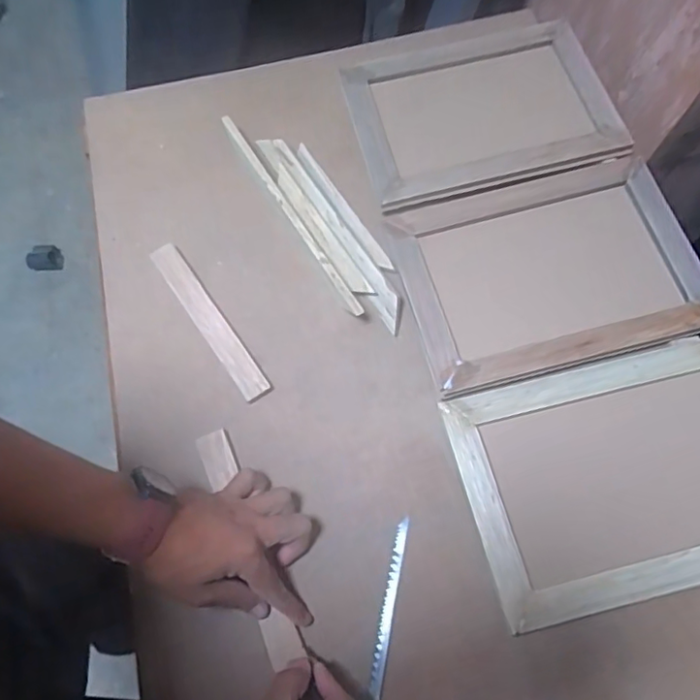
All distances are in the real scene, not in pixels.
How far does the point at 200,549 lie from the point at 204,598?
0.043 m

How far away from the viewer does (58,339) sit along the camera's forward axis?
1463 millimetres

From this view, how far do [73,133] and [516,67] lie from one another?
4.679 ft

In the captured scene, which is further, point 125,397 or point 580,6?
point 580,6

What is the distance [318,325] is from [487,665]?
35.4 centimetres

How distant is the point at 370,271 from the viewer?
609mm

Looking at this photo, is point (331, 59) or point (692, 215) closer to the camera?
point (331, 59)

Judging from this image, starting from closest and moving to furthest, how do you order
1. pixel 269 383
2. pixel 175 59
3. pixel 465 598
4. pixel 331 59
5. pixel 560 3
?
1. pixel 465 598
2. pixel 269 383
3. pixel 331 59
4. pixel 560 3
5. pixel 175 59

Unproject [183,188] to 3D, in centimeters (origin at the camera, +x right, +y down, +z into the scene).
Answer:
(-19.2, -18.6, 65.7)

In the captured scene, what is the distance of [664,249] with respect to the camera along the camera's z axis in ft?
1.909

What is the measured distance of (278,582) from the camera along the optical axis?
19.03 inches

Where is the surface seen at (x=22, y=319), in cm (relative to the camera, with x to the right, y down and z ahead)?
(-85.6, -8.0, 149.0)

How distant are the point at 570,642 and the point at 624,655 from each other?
4.5cm

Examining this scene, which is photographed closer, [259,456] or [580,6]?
[259,456]

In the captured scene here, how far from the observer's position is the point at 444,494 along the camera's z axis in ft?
1.759

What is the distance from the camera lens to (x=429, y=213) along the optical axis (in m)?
0.628

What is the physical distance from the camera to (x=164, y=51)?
104.8cm

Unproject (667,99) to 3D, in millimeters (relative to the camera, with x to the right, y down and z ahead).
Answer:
(354, -279, 634)

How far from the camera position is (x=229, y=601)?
47.7cm

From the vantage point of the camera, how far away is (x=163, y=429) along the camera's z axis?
0.570m

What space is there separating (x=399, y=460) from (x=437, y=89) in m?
0.455

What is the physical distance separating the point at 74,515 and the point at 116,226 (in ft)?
1.190

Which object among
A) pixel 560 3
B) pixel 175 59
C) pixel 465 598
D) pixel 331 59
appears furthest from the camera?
pixel 175 59
